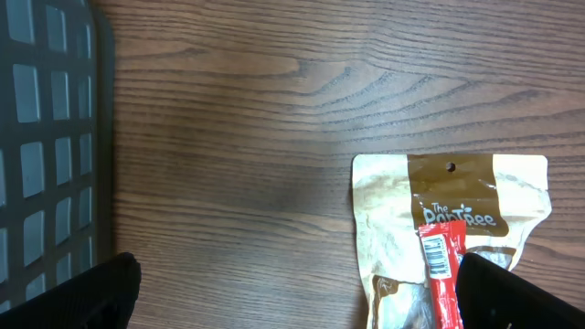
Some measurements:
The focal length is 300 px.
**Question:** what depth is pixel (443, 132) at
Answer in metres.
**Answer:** 0.237 metres.

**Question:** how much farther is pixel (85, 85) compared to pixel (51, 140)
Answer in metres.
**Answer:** 0.026 metres.

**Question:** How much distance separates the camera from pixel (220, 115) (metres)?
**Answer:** 0.237 metres.

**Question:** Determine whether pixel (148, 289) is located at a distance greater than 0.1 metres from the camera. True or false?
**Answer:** True.

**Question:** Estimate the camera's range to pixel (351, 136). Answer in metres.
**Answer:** 0.239 metres.

